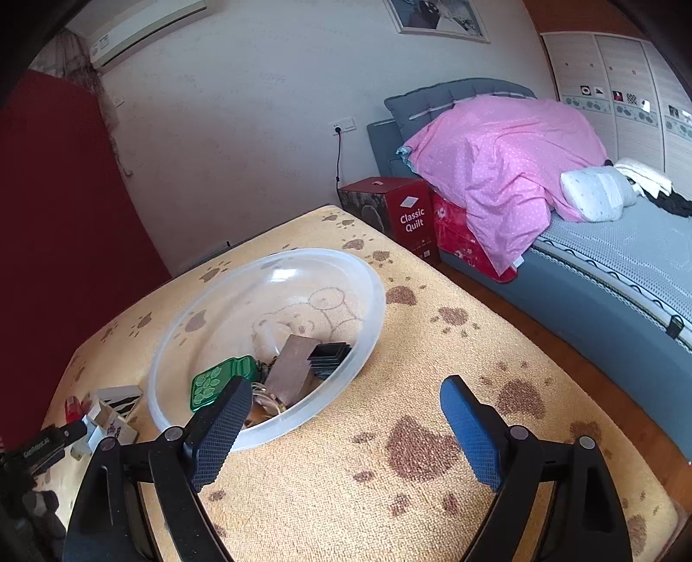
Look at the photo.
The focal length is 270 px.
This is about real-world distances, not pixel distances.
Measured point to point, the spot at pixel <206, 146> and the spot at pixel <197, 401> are 63.1 in apart.
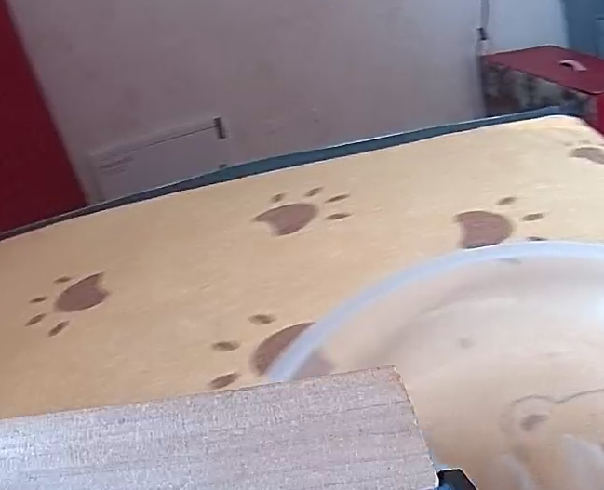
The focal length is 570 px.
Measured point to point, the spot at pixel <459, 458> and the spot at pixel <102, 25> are 60.9 in apart.
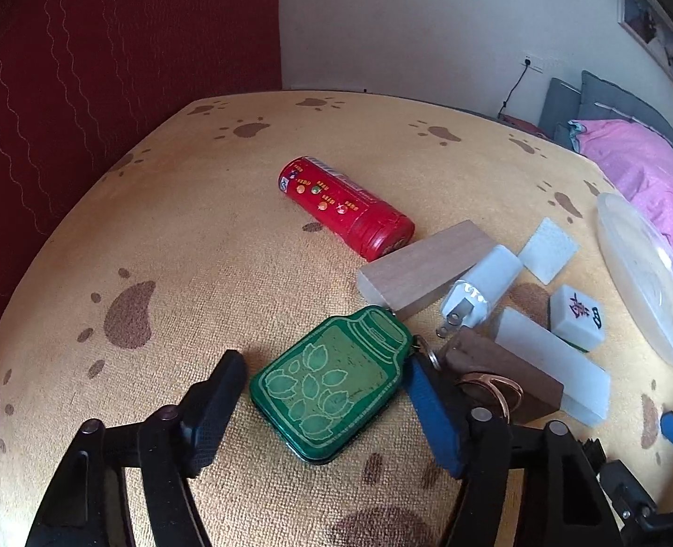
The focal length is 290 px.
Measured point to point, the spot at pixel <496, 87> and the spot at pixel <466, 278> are 66.8 in apart.
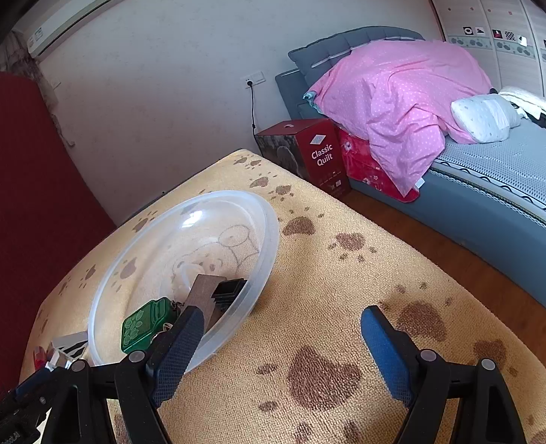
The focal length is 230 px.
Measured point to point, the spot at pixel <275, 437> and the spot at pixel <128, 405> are 3.4 in apart.
